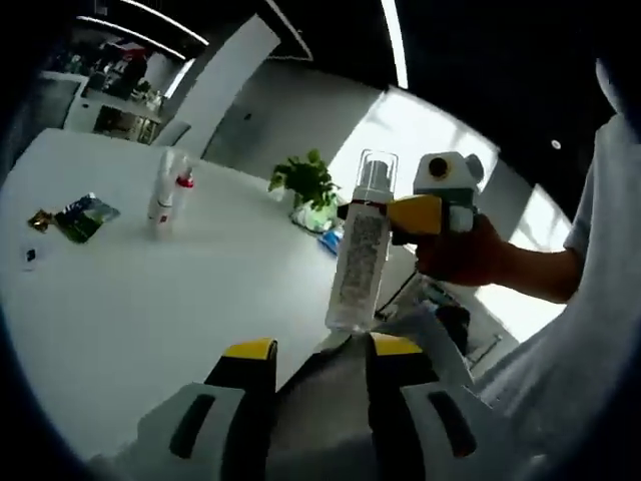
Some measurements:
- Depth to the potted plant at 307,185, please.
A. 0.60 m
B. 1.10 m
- B
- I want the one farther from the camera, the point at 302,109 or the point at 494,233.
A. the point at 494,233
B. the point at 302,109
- B
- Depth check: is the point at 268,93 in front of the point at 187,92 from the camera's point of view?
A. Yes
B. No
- B
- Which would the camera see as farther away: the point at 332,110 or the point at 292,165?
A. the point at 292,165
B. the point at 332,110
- B
